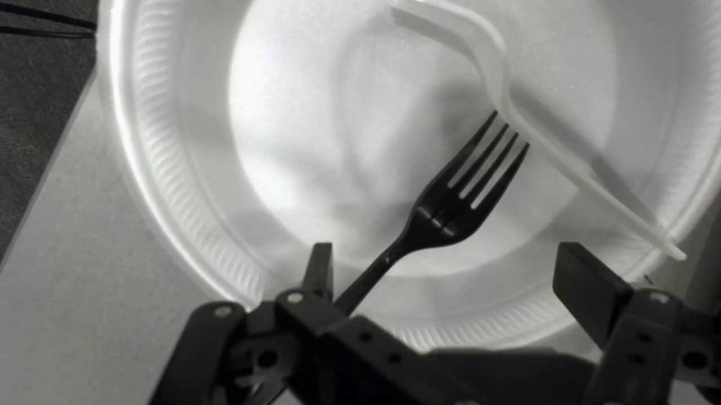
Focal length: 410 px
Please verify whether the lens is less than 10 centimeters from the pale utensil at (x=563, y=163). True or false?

False

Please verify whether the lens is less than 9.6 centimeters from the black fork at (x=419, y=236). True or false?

False

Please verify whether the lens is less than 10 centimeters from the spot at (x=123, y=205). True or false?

False

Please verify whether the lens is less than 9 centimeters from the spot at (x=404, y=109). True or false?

False

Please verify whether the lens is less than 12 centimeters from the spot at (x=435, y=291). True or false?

False

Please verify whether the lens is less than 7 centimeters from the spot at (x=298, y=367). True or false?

False

